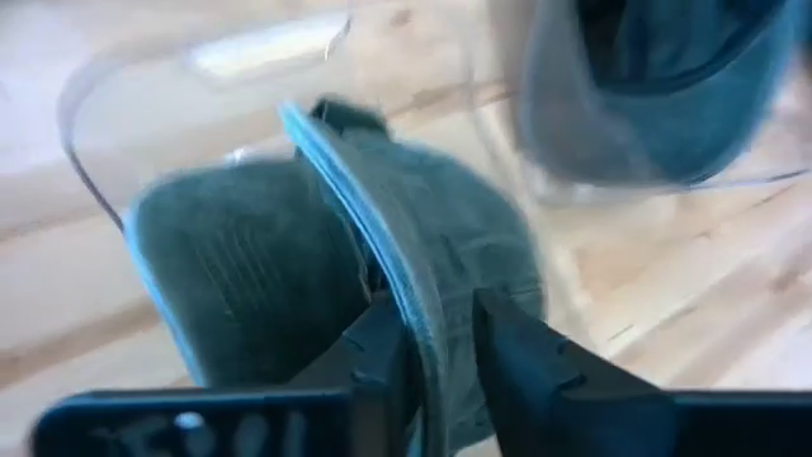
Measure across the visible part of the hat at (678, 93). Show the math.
True span ≈ 18.4 cm
Endpoints: (520, 93), (773, 93)
Span in the image = 773 - 520 = 253 px
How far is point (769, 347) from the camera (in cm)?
41.6
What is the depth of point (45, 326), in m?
0.22
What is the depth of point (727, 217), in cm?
42.2
